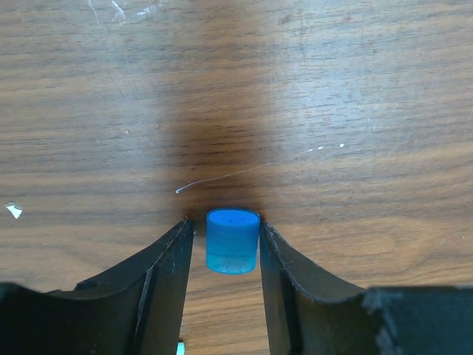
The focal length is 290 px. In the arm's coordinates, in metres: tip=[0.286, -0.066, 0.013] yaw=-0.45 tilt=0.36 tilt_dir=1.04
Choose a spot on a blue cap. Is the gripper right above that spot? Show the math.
Blue cap: pixel (232, 227)
Where the gripper would land: (225, 227)
Gap right in the picture ≈ 0.004 m
Gap up in the picture ≈ 0.006 m
Picture right, in the arm's axes = (cos(yaw), sin(yaw)) = (cos(-0.45), sin(-0.45)) = (0.900, -0.435)
Picture up, in the arm's axes = (-sin(yaw), cos(yaw)) = (0.435, 0.900)
Move = gap right * picture right + gap up * picture up = 0.004 * (0.900, -0.435) + 0.006 * (0.435, 0.900) = (0.006, 0.004) m
Target = tip + move = (0.286, -0.066) + (0.006, 0.004) = (0.292, -0.062) m
Length of the move = sqrt(0.006^2 + 0.004^2) = 0.007 m
Lined up (within 0.02 m)? 0.007 < 0.02, so yes
